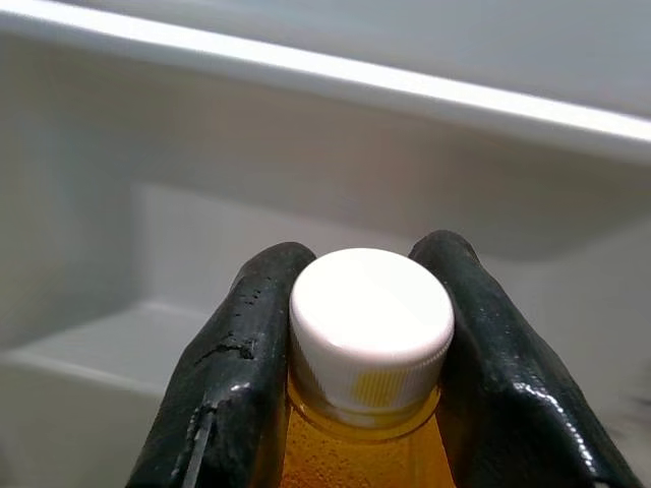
Q: Depth of the white screw cap near (372, 319) from the viewer?
A: 6.6 cm.
Q: Depth of the orange drink bottle near (357, 458) from the viewer?
A: 7.3 cm.
Q: Depth of the point at (300, 221) from the viewer?
A: 23.2 cm.
Q: Depth of the point at (104, 374) from the viewer?
A: 23.8 cm.
Q: Depth of the point at (75, 342) from the viewer?
A: 25.3 cm.
Q: Depth of the point at (62, 332) from the viewer?
A: 25.6 cm.
Q: Measure the white screw cap near (372, 319) to the orange drink bottle near (357, 458), straight line.
A: I'd say 2.8 cm.
Q: For this image, determine the depth of the point at (129, 295).
A: 28.1 cm or so.
